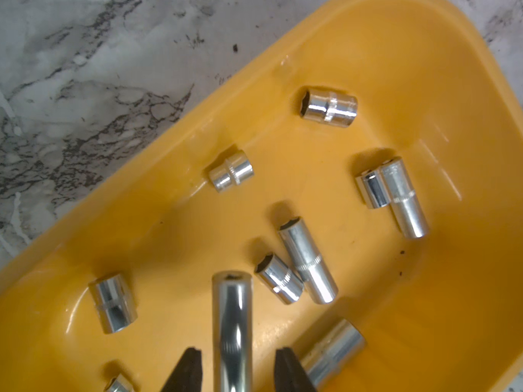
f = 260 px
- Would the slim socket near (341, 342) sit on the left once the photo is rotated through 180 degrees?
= yes
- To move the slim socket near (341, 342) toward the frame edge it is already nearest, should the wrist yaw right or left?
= left
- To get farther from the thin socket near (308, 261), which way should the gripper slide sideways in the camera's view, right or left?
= left
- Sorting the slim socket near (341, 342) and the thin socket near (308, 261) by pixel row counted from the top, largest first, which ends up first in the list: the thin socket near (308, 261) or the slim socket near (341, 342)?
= the slim socket
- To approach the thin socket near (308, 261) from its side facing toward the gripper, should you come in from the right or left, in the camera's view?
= left
